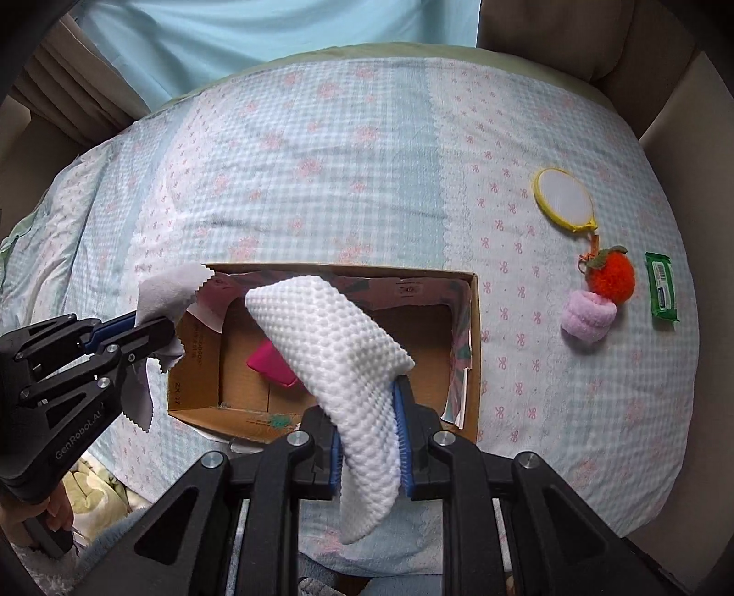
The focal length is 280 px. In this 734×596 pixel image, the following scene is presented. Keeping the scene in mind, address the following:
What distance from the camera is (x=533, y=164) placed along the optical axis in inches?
13.49

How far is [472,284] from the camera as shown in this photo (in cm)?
23.7

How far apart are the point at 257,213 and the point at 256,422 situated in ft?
0.96

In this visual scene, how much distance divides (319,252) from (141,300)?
0.833ft

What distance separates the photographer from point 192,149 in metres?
0.44

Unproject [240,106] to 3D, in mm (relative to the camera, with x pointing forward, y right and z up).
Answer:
(442, -279, 453)

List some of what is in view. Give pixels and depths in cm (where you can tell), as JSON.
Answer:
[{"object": "white dimpled paper towel", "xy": [340, 339], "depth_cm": 9.7}, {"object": "green packet", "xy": [663, 291]}, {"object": "orange strawberry pompom", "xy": [613, 273]}, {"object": "lilac fluffy roll", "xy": [587, 317], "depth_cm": 26.1}, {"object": "checked bedspread", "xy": [321, 184], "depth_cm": 37.8}, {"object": "yellow-rimmed mirror", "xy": [564, 195]}]

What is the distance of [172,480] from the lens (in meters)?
0.32

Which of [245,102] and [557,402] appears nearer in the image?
[557,402]

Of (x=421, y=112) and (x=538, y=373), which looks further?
(x=421, y=112)

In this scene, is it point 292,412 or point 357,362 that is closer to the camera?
point 357,362

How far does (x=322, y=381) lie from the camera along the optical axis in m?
0.09

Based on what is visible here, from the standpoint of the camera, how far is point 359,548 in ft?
0.90

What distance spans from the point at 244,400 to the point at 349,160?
37.1 centimetres

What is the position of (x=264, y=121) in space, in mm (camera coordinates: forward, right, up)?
(420, -200, 368)

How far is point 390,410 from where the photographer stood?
99mm

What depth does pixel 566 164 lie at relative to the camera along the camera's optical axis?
33.3cm

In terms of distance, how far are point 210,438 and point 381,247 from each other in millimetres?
300
